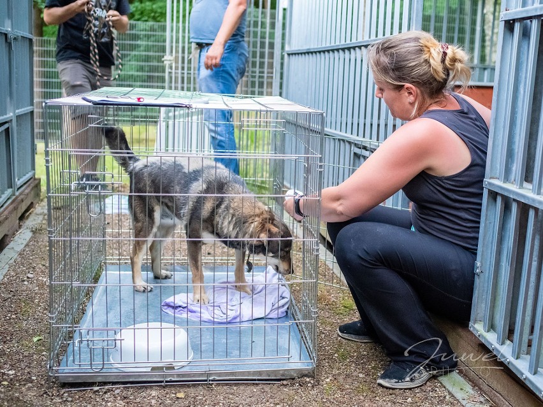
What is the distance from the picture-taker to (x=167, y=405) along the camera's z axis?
2.69m

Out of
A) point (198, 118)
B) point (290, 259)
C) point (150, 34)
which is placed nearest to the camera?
point (290, 259)

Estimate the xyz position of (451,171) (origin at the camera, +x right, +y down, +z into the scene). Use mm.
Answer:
(849, -153, 2750)

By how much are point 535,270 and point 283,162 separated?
1.98m

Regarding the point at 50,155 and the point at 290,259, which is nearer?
the point at 50,155

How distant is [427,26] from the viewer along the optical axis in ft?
23.8

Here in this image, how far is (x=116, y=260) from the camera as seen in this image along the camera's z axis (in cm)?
479

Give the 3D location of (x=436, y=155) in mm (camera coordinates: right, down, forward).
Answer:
(762, -221, 2697)

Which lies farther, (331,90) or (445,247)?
(331,90)

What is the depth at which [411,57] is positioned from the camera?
278 cm

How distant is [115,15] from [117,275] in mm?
2790

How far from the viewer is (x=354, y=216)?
296cm

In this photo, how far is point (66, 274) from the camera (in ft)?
10.3

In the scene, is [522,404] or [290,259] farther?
[290,259]

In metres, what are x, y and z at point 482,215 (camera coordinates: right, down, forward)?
(0.98, 0.06, 2.72)

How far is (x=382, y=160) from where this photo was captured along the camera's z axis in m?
2.74

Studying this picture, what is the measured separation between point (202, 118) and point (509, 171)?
178cm

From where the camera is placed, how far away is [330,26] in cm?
556

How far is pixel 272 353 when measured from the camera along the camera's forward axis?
10.2 feet

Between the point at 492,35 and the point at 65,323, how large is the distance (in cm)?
706

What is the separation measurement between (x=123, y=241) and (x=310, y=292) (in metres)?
2.80

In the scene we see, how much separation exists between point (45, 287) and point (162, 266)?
0.85 meters

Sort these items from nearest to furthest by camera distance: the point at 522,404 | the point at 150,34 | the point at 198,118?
the point at 522,404, the point at 198,118, the point at 150,34
